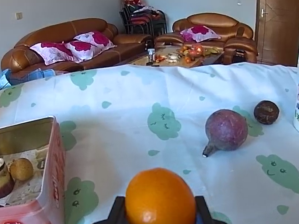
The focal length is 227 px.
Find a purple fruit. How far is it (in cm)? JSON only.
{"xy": [226, 131], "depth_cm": 23.5}
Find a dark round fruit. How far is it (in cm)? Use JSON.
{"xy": [266, 112], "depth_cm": 30.8}
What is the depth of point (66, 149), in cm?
27.2
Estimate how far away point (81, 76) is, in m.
0.331
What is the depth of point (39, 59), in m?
2.036
